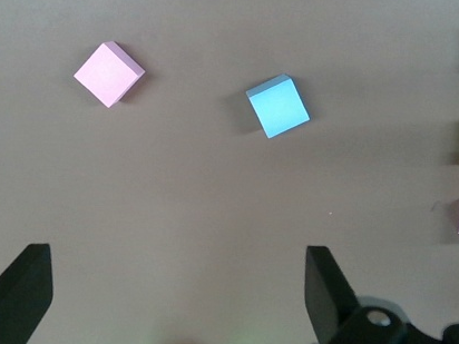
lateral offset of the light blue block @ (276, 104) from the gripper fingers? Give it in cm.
right by 10.2 cm
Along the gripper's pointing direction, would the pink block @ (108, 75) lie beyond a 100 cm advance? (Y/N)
N
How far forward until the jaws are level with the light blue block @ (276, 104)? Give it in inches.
approx. 15.8 in
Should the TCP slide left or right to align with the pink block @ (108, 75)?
left
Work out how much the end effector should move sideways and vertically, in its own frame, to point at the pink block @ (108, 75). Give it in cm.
left by 11.7 cm, up by 7.0 cm
